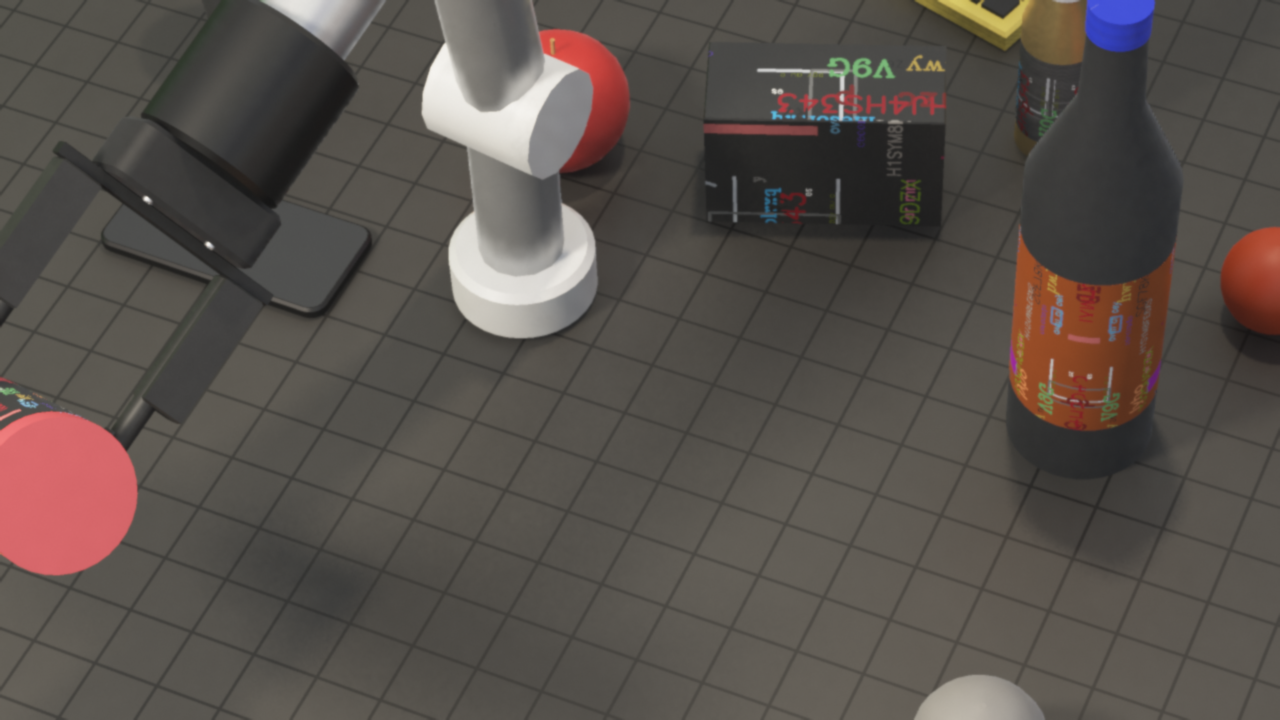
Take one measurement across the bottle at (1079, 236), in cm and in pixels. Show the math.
True span: about 7.5 cm
Edge pixels: (1019, 232), (1175, 244)
Span in the image = sqrt((1175 - 1019)^2 + (244 - 232)^2) = 156 px
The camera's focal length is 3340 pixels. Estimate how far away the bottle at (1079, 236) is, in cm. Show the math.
Depth = focal length * true span / span in the image = 3340 * 7.5 / 156 = 160.6 cm
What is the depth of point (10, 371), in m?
1.790
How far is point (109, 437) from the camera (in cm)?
134.4
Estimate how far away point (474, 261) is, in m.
1.782
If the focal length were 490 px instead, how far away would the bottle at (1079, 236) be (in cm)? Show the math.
Depth = focal length * true span / span in the image = 490 * 7.5 / 156 = 23.6 cm
